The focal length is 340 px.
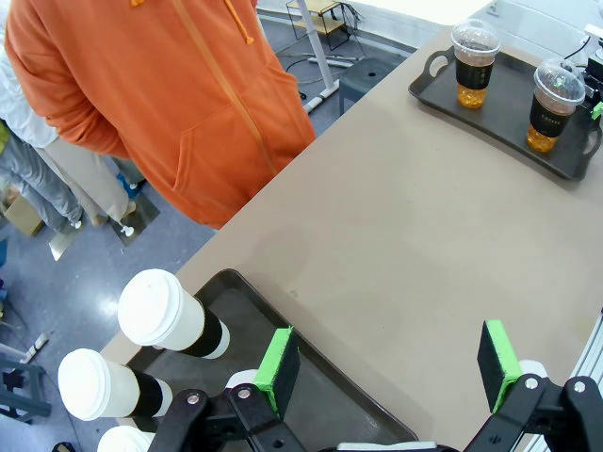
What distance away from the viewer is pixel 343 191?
57.2cm

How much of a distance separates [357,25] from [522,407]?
2789 mm

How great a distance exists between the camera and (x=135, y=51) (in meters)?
0.420

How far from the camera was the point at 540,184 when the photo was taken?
0.487m

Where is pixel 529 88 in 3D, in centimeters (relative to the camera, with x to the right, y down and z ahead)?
(50.8, -31.5, 59.1)

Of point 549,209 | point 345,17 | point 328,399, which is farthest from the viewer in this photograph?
point 345,17

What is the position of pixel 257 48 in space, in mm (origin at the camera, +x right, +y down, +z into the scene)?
(-79, -333, 559)

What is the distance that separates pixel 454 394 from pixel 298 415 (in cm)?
20.9

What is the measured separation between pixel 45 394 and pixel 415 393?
211.0 cm

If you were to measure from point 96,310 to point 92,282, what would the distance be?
19.0 cm

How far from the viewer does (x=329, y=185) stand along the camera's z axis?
23.04 inches

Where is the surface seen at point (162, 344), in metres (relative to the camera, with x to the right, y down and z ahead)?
(-0.156, 0.127, 0.349)

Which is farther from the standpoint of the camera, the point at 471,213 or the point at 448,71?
the point at 448,71

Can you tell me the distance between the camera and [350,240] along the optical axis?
525mm

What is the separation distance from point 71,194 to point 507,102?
238.2 centimetres

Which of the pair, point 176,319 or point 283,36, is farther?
point 283,36

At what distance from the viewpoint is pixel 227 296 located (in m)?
0.524

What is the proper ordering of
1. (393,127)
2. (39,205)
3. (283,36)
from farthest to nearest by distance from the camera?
(283,36) > (39,205) > (393,127)

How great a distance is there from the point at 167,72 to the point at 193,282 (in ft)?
1.140

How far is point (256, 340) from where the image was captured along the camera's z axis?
47.8cm

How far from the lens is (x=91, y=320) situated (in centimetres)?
163.4

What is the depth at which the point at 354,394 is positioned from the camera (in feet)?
1.307

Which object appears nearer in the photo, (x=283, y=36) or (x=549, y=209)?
(x=549, y=209)
